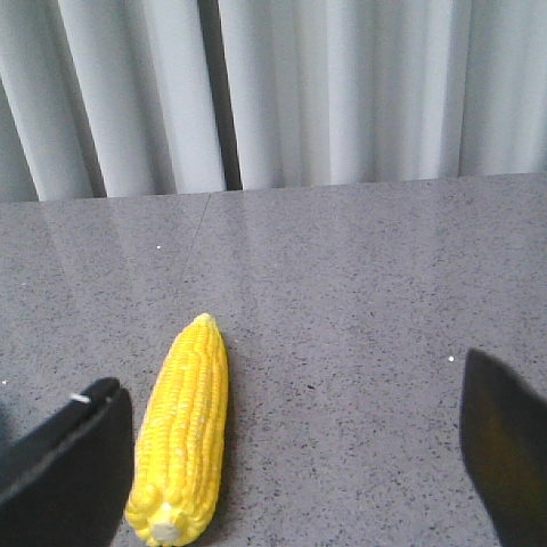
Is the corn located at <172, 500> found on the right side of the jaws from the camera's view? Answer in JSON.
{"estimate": false}

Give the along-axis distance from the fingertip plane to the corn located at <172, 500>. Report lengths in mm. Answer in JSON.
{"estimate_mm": 123}

